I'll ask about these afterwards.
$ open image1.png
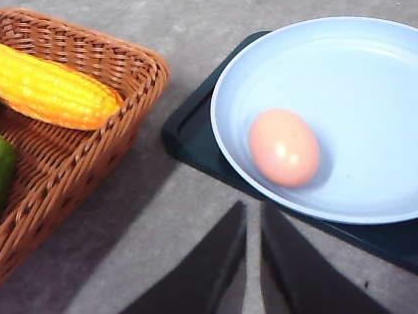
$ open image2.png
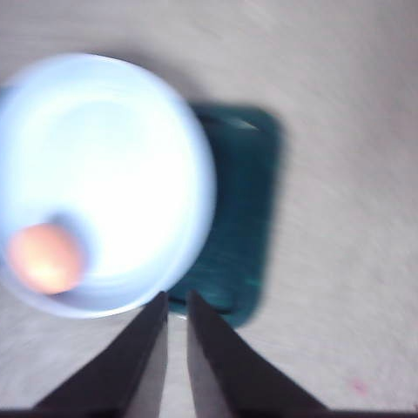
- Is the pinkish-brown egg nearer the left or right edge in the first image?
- Right
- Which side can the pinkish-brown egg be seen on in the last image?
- Left
